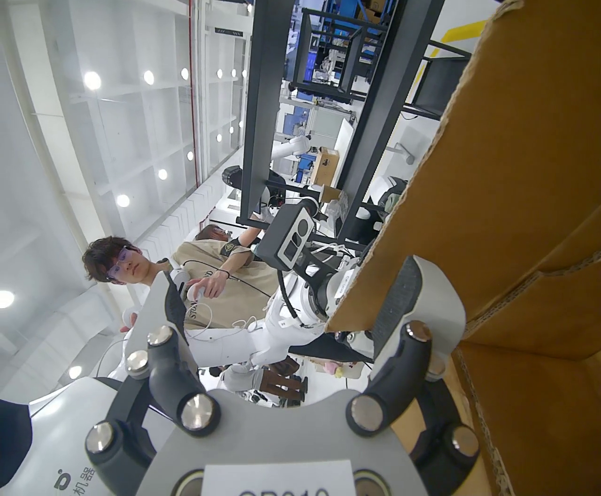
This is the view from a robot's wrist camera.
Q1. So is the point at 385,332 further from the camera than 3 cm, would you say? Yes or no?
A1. yes

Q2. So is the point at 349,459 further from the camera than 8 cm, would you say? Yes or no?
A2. no

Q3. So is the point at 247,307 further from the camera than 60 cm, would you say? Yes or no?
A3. yes

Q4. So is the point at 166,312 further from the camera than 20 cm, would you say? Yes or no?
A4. no

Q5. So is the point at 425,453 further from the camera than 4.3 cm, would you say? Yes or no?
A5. yes

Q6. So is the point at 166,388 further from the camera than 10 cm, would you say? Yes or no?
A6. no

